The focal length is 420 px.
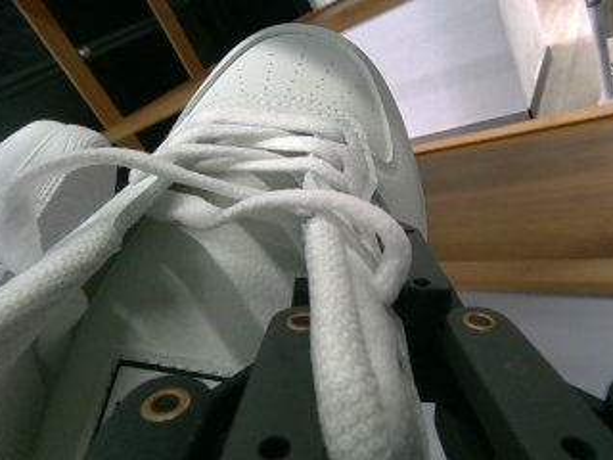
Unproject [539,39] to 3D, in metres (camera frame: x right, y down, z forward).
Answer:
(1.195, -0.978, 2.055)

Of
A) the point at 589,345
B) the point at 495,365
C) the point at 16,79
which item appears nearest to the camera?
the point at 495,365

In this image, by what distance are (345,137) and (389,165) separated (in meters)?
0.022

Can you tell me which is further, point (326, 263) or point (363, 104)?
point (363, 104)

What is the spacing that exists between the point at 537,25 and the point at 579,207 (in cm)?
226.7

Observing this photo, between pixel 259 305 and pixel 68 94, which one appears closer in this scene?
pixel 259 305

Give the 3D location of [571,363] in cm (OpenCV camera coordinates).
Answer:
(13.5, 6.8, 20.2)

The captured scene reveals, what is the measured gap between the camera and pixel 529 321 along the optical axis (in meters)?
0.233

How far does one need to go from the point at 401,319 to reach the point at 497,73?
1922 mm

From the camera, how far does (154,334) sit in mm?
122

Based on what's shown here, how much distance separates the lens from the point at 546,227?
27.8cm

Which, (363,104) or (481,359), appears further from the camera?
(363,104)

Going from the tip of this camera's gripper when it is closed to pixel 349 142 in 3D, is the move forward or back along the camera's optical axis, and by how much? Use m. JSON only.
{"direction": "forward", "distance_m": 0.039}

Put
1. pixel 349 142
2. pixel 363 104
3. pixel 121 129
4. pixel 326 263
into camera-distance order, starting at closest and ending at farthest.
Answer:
1. pixel 326 263
2. pixel 349 142
3. pixel 363 104
4. pixel 121 129

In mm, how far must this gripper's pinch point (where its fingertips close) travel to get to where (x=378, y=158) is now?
62

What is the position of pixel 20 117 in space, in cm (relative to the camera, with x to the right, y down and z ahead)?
(-76.3, -30.0, 114.9)

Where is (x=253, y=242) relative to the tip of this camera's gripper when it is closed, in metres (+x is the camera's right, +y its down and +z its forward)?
(-0.031, -0.005, 0.018)

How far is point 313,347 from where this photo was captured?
0.067 metres

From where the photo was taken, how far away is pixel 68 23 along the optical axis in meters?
1.221

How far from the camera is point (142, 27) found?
4.392ft

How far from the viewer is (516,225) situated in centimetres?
29.5

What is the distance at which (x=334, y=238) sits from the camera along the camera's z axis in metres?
0.088

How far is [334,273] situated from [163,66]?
1529 millimetres

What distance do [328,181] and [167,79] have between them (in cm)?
147.9

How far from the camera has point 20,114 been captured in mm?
1149

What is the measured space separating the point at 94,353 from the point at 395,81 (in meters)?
1.912

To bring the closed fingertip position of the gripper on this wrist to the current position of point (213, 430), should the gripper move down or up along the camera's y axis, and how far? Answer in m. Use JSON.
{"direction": "down", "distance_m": 0.020}
